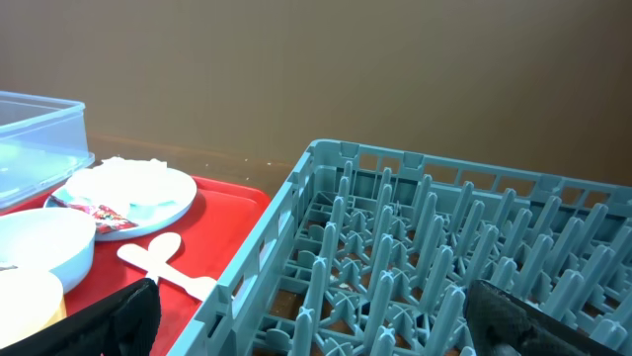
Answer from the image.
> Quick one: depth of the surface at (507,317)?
about 3.0 inches
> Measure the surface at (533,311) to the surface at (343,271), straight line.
about 11.0 inches
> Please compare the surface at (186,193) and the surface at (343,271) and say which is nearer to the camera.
the surface at (343,271)
